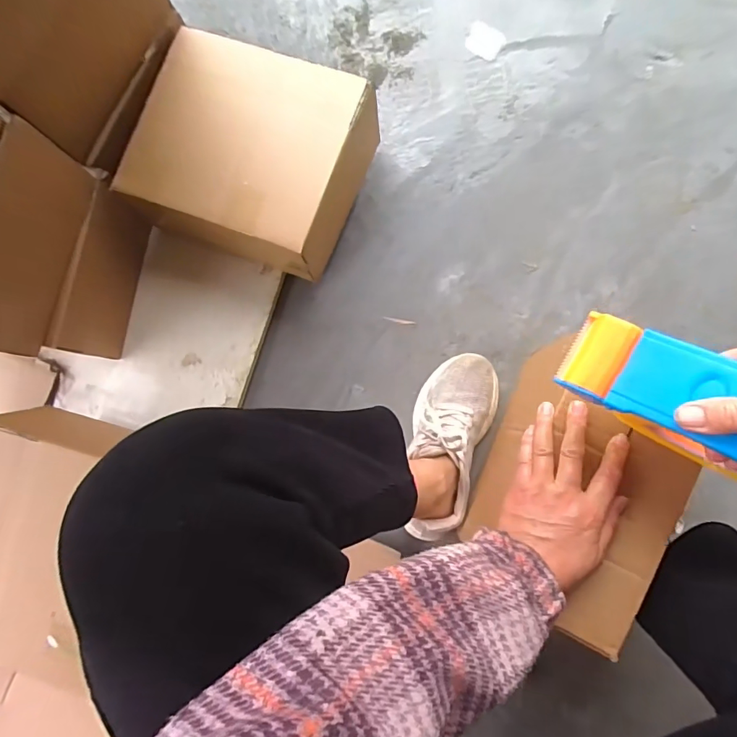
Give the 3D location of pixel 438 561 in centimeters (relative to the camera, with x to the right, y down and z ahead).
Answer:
(4.9, 13.5, 32.1)

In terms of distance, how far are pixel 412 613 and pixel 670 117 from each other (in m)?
0.741

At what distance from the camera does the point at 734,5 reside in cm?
64.2

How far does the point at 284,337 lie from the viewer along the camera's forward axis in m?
0.679

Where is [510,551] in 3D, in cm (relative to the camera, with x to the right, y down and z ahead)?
(11.1, 14.4, 35.8)

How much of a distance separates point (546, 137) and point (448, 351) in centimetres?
34.7

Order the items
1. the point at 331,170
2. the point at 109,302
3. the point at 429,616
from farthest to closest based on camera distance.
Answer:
the point at 109,302 → the point at 331,170 → the point at 429,616

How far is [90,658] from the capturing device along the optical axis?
0.845ft

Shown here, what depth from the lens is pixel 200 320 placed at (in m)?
0.683

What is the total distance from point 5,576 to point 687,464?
0.719 m

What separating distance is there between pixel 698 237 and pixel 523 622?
1.972 ft

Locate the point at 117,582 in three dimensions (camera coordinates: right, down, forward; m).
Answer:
(-0.146, 0.124, 0.265)

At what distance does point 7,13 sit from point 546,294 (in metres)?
0.687

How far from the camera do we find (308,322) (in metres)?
0.682

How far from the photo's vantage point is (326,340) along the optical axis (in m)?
0.678

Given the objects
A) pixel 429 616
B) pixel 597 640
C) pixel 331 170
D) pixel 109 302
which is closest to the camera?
pixel 429 616

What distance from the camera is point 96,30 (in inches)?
20.75

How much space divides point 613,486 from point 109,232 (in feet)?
2.183

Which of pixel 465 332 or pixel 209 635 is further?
pixel 465 332

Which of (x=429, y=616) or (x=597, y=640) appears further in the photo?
(x=597, y=640)

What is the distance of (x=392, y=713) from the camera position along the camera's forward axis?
0.256 metres

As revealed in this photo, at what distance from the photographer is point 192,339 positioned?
0.681 m

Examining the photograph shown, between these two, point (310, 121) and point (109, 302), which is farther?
point (109, 302)
